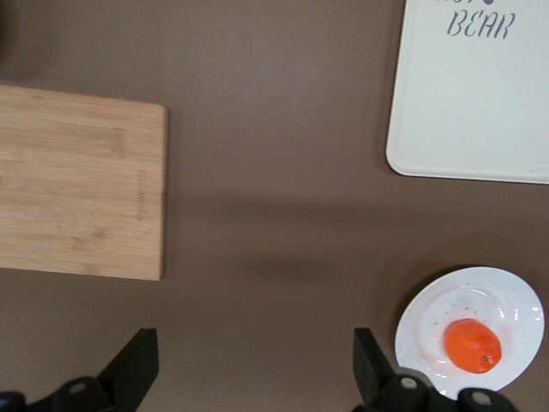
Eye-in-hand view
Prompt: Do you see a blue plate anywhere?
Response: No

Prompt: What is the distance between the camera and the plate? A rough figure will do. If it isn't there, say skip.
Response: 0.49 meters

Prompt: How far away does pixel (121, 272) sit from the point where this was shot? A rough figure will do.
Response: 0.46 meters

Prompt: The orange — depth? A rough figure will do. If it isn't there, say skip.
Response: 0.47 meters

